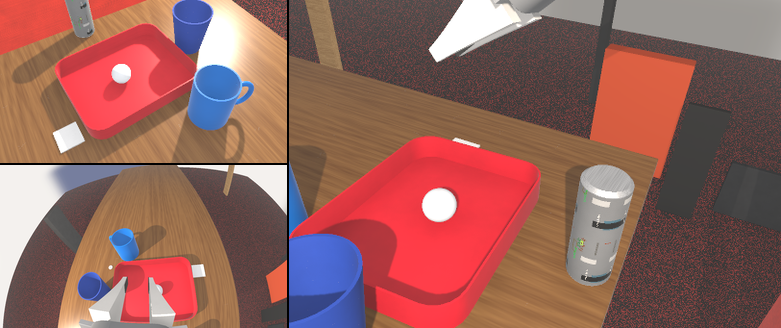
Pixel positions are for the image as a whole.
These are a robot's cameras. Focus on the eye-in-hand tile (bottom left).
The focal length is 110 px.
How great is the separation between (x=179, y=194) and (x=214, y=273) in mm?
546

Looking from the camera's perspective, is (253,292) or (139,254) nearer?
(139,254)

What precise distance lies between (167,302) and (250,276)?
5.080 ft

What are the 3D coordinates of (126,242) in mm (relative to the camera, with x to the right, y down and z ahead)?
(-73, -15, 479)

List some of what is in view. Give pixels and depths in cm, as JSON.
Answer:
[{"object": "tile", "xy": [198, 271], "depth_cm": 37.1}, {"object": "tray", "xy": [163, 276], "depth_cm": 38.6}, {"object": "cup", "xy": [92, 287], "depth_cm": 36.2}, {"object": "mug", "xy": [122, 239], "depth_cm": 45.7}, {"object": "coin", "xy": [110, 267], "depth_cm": 44.2}]

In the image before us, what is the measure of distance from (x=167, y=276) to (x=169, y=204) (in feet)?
1.404

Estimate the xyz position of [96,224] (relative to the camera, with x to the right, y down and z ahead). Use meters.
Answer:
(-0.283, -0.133, 0.630)

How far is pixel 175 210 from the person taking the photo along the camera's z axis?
583mm

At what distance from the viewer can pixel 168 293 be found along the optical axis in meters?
0.347

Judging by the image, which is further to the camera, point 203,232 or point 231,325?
point 203,232

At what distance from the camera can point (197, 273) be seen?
0.367 m

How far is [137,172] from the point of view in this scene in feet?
3.521

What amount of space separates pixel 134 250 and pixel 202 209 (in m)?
0.455

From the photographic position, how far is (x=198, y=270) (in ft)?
1.219

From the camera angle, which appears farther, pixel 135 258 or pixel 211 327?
pixel 135 258

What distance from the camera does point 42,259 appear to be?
1855 mm

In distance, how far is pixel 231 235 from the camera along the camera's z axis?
1.439 metres

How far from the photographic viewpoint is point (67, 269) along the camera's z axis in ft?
5.207
